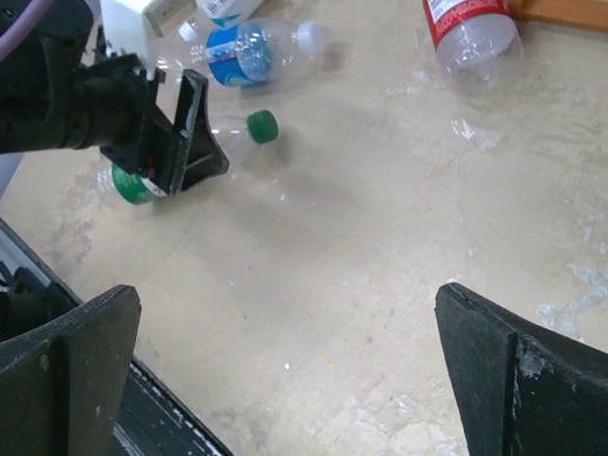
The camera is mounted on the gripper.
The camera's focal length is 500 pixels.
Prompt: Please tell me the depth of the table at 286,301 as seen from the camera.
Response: Maybe 47.4 centimetres.

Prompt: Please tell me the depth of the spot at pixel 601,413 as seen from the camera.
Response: Maybe 7.1 centimetres.

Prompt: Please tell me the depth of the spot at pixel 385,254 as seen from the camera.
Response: Maybe 43.9 centimetres.

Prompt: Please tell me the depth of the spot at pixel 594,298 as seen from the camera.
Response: Maybe 35.4 centimetres.

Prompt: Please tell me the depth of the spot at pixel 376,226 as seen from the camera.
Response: Maybe 45.1 centimetres.

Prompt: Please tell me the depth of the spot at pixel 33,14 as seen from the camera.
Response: Maybe 27.2 centimetres.

